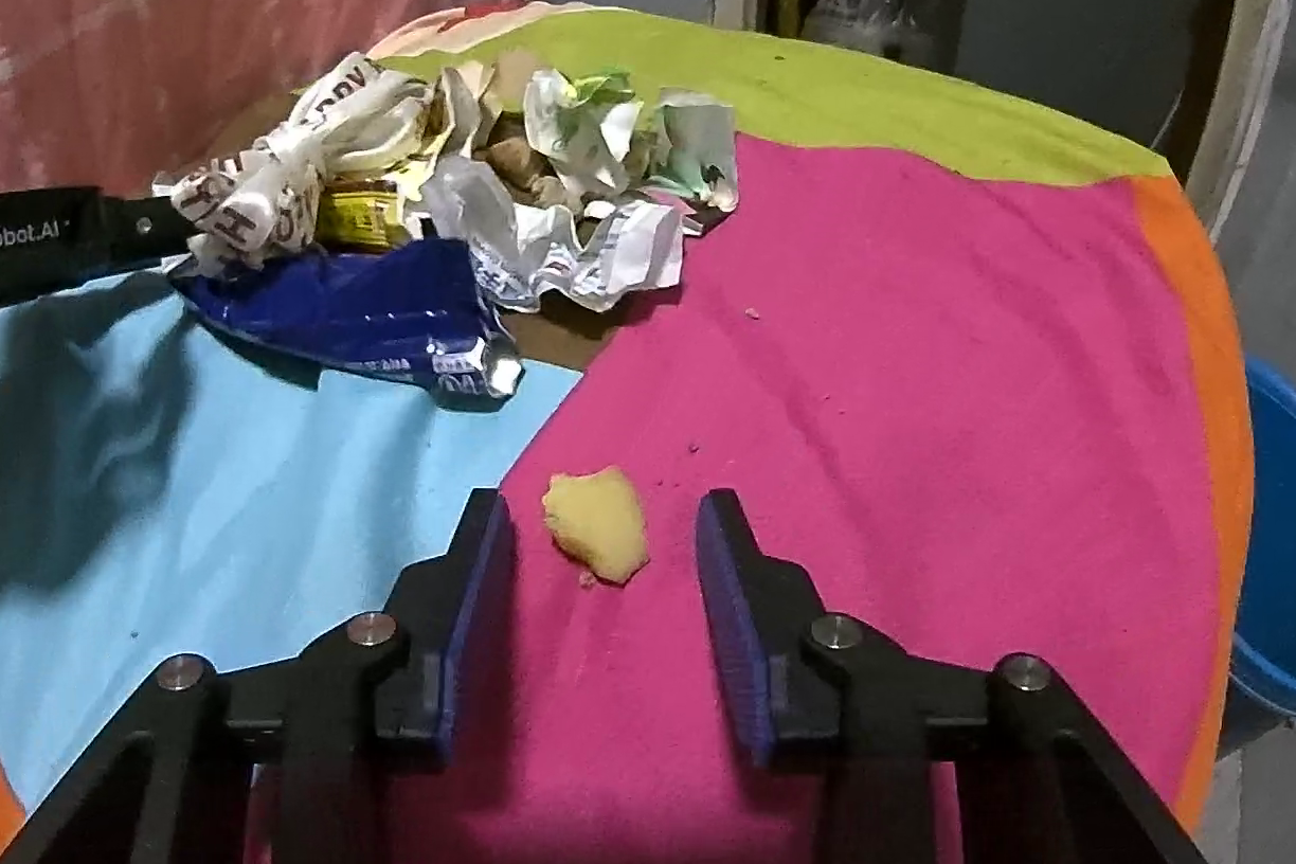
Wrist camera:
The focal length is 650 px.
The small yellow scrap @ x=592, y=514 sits 12.2 cm from the camera.
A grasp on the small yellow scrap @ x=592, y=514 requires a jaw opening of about 1.8 cm.
